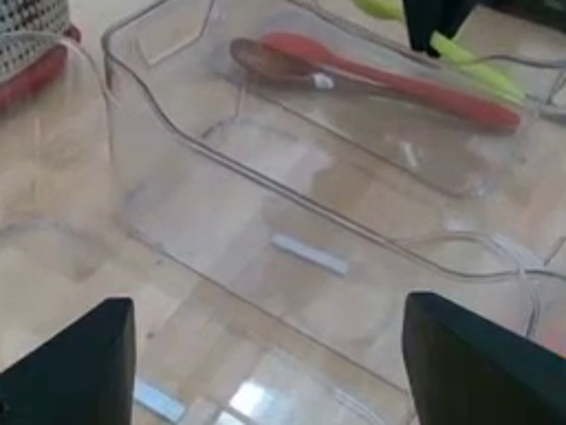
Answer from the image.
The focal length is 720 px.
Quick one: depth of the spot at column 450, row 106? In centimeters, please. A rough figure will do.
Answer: The spot at column 450, row 106 has a depth from the camera of 56 cm.
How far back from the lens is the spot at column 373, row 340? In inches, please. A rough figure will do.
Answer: The spot at column 373, row 340 appears at a camera distance of 15 in.
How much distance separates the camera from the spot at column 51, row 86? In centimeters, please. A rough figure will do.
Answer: Seen from the camera, the spot at column 51, row 86 lies at a depth of 48 cm.
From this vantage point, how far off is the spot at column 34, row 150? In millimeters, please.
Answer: The depth of the spot at column 34, row 150 is 430 mm.
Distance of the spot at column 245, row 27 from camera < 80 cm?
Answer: Yes
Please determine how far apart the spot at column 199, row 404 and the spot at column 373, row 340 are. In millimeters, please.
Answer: Straight-line distance, the spot at column 199, row 404 to the spot at column 373, row 340: 101 mm.
